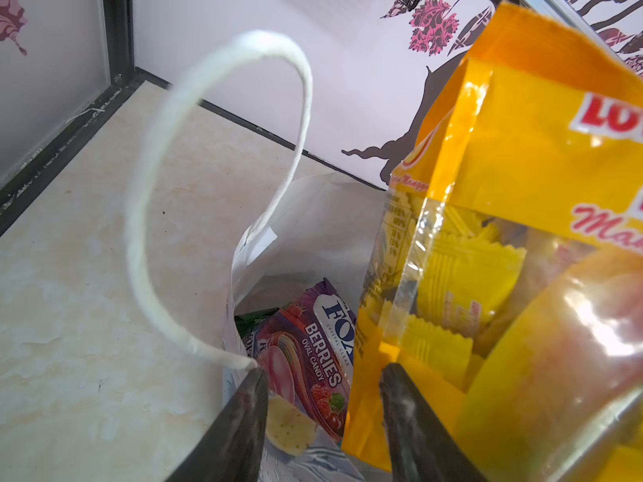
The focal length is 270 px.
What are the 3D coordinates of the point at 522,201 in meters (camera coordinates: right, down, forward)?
(0.064, -0.012, 0.085)

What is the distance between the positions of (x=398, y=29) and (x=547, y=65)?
0.489 meters

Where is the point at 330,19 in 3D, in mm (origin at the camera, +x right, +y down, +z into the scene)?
(16, -360, 451)

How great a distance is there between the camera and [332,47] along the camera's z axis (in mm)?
483

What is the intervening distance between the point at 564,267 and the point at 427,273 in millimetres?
43

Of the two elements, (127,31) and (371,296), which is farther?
(127,31)

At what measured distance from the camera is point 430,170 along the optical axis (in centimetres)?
8.8

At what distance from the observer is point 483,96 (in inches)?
3.10

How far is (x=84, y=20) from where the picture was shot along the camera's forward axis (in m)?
0.392

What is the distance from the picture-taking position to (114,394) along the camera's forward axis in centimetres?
27.6

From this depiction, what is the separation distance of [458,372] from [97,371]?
33.8 centimetres

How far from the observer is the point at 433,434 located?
6.5 cm

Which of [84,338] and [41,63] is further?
[41,63]

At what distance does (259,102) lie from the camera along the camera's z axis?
0.558 m

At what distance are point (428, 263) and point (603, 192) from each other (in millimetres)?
54

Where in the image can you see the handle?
(306, 95)

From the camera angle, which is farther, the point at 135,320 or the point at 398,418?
the point at 135,320

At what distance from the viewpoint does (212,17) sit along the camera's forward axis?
1.476 ft
